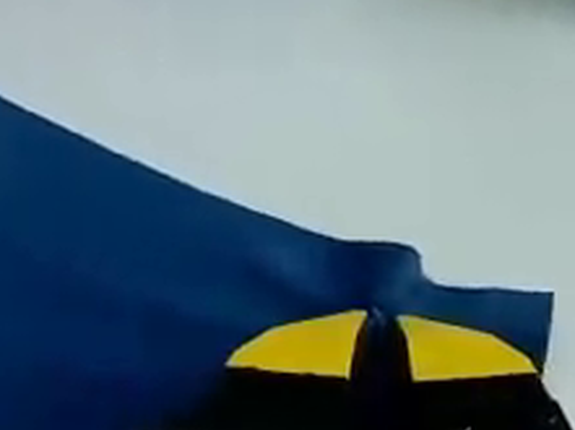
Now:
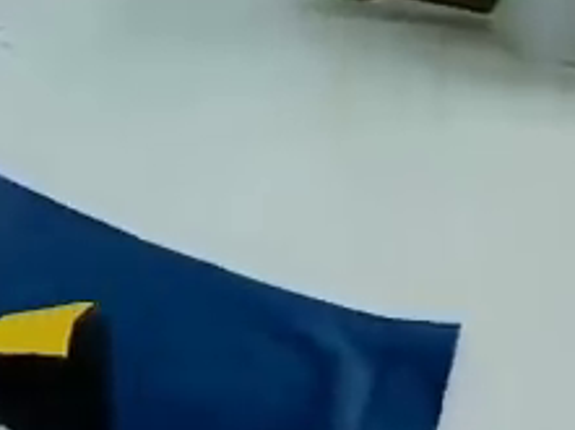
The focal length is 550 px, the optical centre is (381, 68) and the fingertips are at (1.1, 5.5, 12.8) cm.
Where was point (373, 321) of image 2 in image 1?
[456, 292]
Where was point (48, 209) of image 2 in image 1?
[82, 150]
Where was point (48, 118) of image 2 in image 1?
[86, 46]
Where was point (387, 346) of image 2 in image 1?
[474, 317]
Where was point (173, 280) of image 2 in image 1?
[229, 234]
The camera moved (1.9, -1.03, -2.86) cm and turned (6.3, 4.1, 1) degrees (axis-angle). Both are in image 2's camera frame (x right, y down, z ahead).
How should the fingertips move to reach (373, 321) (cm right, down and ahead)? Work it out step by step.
Match in image 1: (456, 292)
Lens distortion: too large to triangulate
Depth ≈ 16.7 cm
Right of the camera ≈ -0.3 cm
Down from the camera ≈ 8.3 cm
Offset = (right, down, depth) − fingertips = (-0.3, 8.3, 16.7) − (1.1, 5.5, 12.8) = (-1.4, 2.8, 3.9) cm
Is that point where the fingertips would close? no
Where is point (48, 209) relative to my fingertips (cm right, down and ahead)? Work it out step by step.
Match in image 1: (82, 150)
Lens distortion: too large to triangulate
Depth ≈ 19.0 cm
Right of the camera ≈ -13.7 cm
Down from the camera ≈ 5.8 cm
Offset = (right, down, depth) − fingertips = (-13.7, 5.8, 19.0) − (1.1, 5.5, 12.8) = (-14.8, 0.3, 6.2) cm
Is that point where the fingertips would close? no
